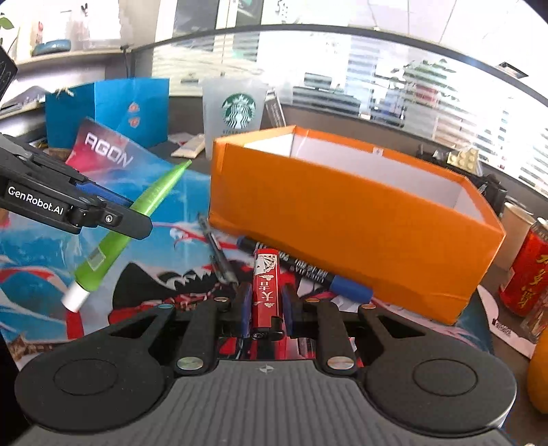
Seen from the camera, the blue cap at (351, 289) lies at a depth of 20.5cm.
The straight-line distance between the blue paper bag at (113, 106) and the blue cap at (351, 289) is 57.5cm.
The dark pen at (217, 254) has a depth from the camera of 23.8cm.
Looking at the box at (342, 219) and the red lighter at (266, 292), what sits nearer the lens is the red lighter.
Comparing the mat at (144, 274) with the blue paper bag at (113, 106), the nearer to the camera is the mat.
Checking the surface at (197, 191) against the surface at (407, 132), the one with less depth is the surface at (197, 191).
